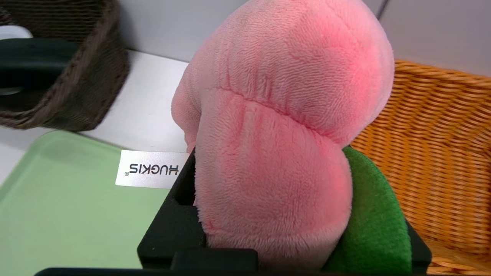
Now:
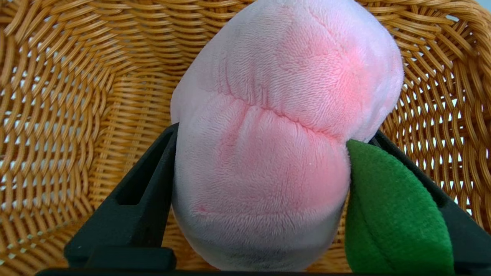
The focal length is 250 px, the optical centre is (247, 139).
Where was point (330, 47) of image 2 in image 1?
moved
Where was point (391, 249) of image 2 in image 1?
on the gripper
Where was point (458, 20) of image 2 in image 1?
out of view
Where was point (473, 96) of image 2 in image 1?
out of view
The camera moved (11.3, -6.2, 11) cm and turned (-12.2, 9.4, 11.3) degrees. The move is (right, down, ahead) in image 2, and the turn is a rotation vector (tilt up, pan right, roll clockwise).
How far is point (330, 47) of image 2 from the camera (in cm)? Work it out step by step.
Same point in image 1: it moved, so can't triangulate
Estimated depth ≈ 7.2 cm
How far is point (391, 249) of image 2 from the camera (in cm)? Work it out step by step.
Same point in image 1: it moves with the camera, so can't triangulate
Estimated depth ≈ 5.7 cm
